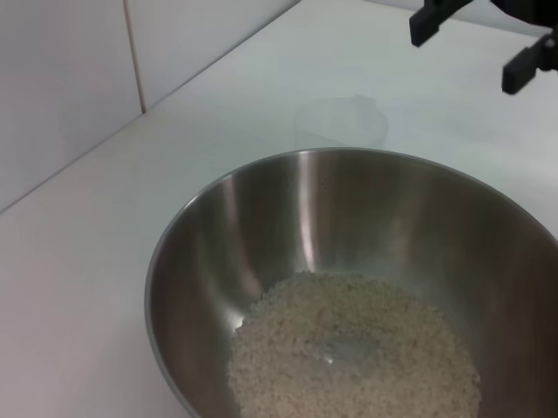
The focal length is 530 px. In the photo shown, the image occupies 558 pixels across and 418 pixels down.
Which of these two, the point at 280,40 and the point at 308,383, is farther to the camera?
the point at 280,40

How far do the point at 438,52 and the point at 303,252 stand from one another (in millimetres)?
390

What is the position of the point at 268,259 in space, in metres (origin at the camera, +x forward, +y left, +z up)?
(0.365, 0.003, -0.034)

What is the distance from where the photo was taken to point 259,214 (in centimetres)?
35.3

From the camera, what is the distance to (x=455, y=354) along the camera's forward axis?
0.328m

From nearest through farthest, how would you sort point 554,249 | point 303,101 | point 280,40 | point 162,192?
point 554,249
point 162,192
point 303,101
point 280,40

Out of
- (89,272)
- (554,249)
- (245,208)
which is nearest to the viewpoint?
(554,249)

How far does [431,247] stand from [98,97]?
31.6cm

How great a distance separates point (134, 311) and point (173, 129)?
0.220 metres

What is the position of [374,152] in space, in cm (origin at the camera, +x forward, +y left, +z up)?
(35.5, -6.8, 3.9)

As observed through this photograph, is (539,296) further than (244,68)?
No

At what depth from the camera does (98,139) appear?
0.498m

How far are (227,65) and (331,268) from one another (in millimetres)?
334

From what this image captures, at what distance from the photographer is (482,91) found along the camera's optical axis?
578 mm

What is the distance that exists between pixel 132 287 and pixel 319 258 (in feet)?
0.440

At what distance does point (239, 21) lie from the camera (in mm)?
645

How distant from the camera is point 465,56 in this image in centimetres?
63.9

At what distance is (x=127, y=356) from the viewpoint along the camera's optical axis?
0.335 metres

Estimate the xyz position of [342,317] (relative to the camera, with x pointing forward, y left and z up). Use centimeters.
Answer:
(35.2, -4.6, -7.1)

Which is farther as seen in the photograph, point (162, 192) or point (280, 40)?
point (280, 40)

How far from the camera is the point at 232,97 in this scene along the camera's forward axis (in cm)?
56.8

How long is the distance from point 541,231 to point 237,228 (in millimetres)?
178

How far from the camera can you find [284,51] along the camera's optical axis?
0.647 metres
